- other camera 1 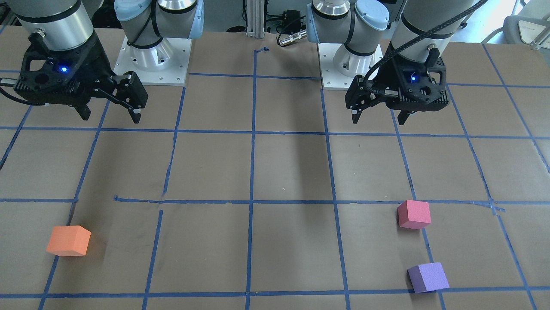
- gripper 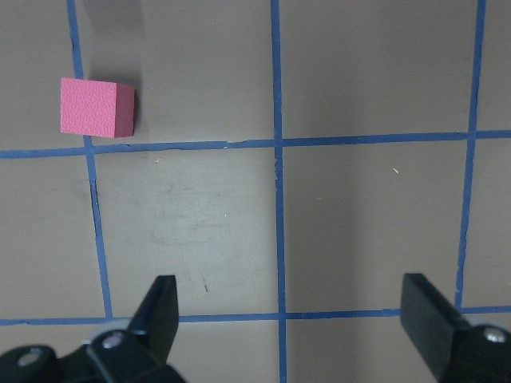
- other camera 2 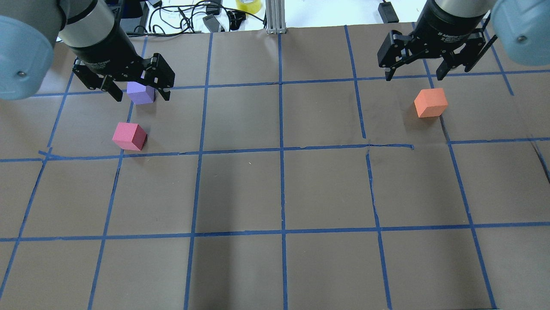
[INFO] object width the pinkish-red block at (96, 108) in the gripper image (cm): 8.0
